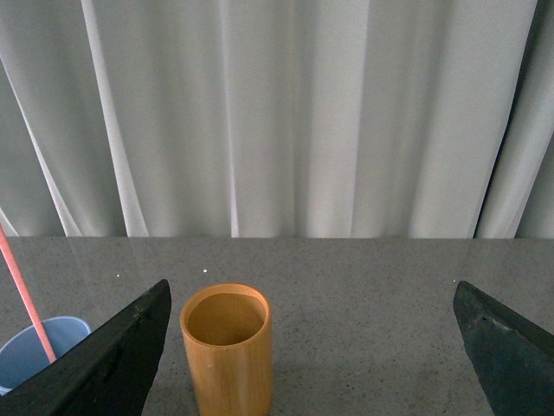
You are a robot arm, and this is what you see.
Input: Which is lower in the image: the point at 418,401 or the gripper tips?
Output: the point at 418,401
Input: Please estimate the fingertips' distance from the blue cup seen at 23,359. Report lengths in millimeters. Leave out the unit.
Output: 348
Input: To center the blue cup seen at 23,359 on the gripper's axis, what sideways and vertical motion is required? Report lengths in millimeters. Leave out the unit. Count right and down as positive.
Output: -246, 209
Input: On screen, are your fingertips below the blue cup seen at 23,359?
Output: no
